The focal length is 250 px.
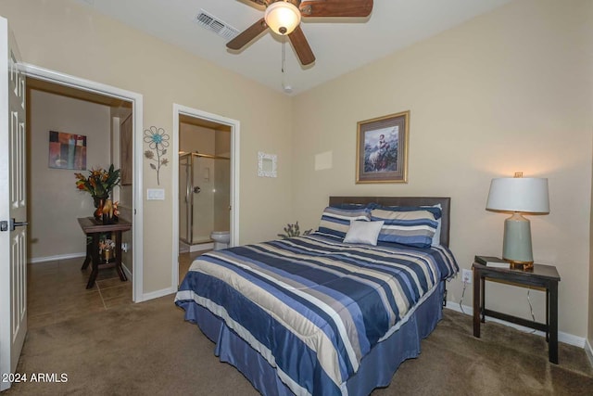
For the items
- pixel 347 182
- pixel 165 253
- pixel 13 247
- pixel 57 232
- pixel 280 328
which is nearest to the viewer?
pixel 280 328

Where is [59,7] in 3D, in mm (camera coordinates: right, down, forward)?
(-2065, -1657, 2201)

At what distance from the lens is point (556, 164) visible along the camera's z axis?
2.00 meters

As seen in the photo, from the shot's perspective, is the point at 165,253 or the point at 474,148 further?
the point at 165,253

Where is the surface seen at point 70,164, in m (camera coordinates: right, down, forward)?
(-3.83, -0.57, 4.28)

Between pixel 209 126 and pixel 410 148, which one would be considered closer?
pixel 410 148

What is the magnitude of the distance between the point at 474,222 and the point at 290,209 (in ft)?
8.51

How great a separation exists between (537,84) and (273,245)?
2.60 m

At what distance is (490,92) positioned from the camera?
2.30 m

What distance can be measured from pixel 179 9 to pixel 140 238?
227cm

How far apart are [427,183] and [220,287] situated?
229 centimetres

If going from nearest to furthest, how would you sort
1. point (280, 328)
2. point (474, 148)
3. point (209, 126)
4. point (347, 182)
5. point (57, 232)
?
point (280, 328), point (474, 148), point (347, 182), point (57, 232), point (209, 126)

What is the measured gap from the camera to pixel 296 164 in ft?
13.8

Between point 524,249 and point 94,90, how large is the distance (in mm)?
3936

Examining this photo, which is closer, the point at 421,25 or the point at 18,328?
the point at 18,328

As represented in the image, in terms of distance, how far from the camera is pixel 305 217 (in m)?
4.04

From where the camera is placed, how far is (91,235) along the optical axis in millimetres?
3137

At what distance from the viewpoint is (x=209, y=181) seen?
18.0 feet

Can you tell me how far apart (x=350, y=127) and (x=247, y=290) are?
2.64 m

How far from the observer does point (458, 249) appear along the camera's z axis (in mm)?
2500

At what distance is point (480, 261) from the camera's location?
2.07m

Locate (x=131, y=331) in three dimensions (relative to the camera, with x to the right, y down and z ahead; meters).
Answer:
(-1.38, 1.11, 2.10)

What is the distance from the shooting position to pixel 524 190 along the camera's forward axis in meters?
1.83
